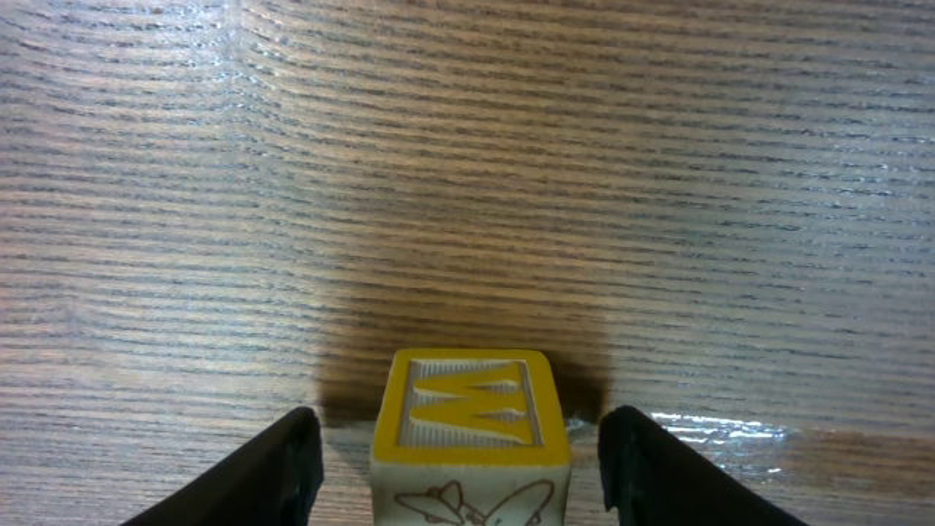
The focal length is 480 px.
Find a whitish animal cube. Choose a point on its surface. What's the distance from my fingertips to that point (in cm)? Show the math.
Where the fingertips would meet: pixel (463, 432), depth ~ 9.5 cm
Whitish animal cube: pixel (472, 453), depth ~ 6.9 cm
Ahead = object depth - fingertip depth = 6.9 - 9.5 = -2.6 cm
Right of the fingertips ~ 0.2 cm
Down from the fingertips ~ -0.6 cm
Distance = sqrt(ahead**2 + right**2 + down**2) = sqrt((-2.6)**2 + 0.2**2 + (-0.6)**2) = 2.7 cm
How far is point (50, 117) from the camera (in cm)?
7.7
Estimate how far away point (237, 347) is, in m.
0.094
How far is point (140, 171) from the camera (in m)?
0.080
